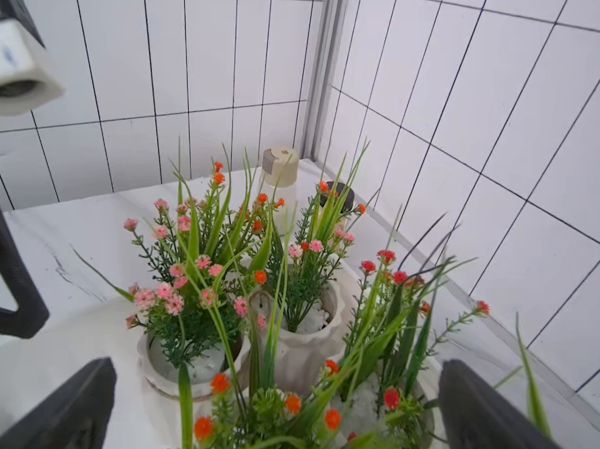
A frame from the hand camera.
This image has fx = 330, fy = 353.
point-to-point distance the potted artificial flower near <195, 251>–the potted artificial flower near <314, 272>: 10.2 centimetres
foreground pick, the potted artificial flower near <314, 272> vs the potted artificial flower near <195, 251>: the potted artificial flower near <195, 251>
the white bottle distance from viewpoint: 42.2 centimetres
